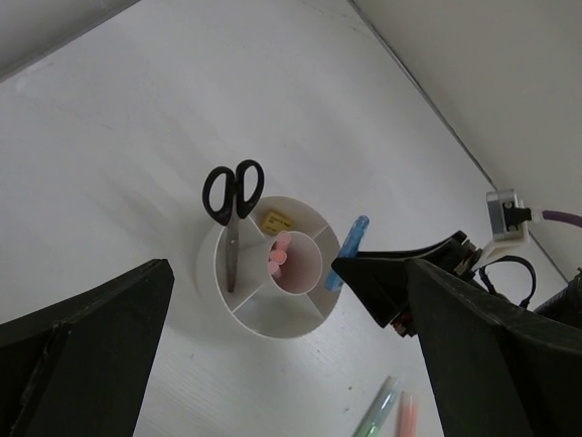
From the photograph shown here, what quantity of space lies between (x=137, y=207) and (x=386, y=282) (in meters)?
0.276

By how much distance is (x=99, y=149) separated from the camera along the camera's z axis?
0.430 meters

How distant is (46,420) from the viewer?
0.263ft

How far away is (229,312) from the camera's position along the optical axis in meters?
0.364

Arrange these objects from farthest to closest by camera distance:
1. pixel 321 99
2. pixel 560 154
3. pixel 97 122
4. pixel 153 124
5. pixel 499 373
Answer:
1. pixel 560 154
2. pixel 321 99
3. pixel 153 124
4. pixel 97 122
5. pixel 499 373

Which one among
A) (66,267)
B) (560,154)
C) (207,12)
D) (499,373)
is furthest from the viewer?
(560,154)

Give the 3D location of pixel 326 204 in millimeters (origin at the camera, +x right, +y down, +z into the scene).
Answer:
(51, -19, 560)

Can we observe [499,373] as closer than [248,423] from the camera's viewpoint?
Yes

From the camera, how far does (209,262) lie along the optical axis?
0.384m

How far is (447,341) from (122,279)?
0.098 m

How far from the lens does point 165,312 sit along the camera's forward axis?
14.8 cm

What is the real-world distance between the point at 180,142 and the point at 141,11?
16.9cm

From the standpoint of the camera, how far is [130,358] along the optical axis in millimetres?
117

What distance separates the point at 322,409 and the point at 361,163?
354 millimetres

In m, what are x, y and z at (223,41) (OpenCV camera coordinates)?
(-0.091, -0.236, 0.531)

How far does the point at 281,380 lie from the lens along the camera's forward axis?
1.558 ft

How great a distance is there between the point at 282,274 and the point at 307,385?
0.173m

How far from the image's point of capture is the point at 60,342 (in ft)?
0.278

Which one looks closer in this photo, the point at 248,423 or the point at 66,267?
the point at 66,267

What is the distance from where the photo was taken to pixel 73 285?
393 mm

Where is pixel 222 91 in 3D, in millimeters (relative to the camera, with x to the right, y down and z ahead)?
(-89, -165, 516)

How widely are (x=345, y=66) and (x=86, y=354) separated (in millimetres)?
621

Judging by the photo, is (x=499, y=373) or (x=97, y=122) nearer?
(x=499, y=373)
